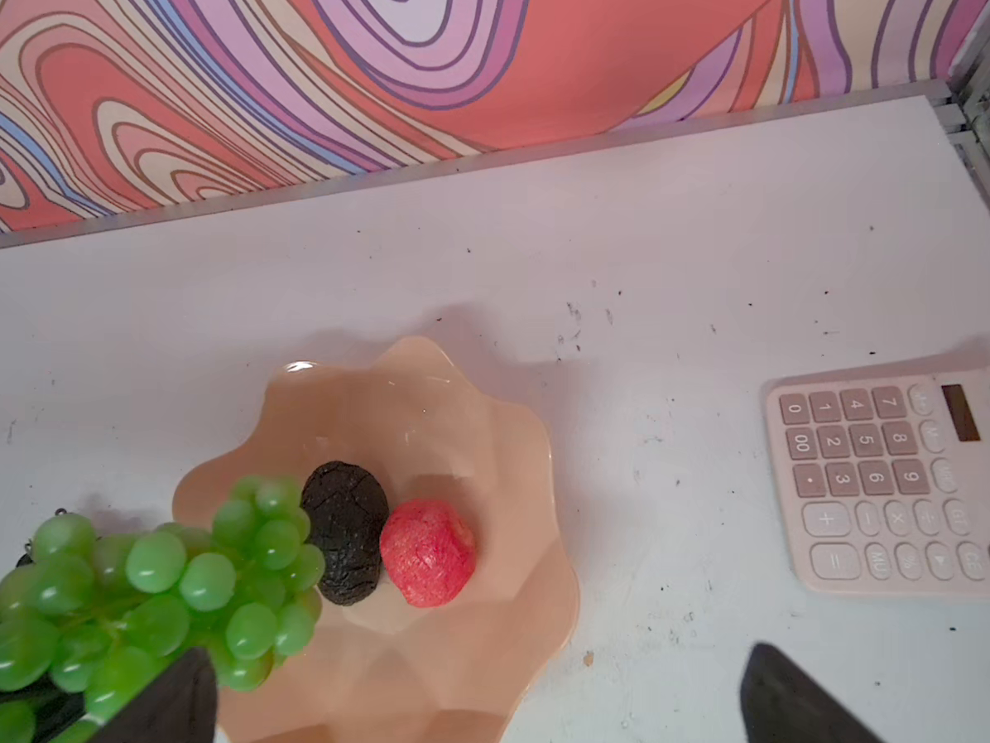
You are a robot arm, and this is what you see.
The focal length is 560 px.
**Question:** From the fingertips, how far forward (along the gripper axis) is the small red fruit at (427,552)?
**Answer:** 181 mm.

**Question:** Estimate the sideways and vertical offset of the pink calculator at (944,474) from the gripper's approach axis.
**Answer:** Right by 276 mm and down by 117 mm.

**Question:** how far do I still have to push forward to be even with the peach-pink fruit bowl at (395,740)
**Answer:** 127 mm.

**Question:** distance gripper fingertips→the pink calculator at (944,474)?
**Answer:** 365 mm.

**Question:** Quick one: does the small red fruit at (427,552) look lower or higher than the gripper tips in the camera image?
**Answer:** Higher.

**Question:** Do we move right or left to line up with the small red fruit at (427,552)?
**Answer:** Left.

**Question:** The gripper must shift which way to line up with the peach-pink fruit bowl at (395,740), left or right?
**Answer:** Left.

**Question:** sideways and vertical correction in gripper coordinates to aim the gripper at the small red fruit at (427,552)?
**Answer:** Left by 32 mm and down by 150 mm.

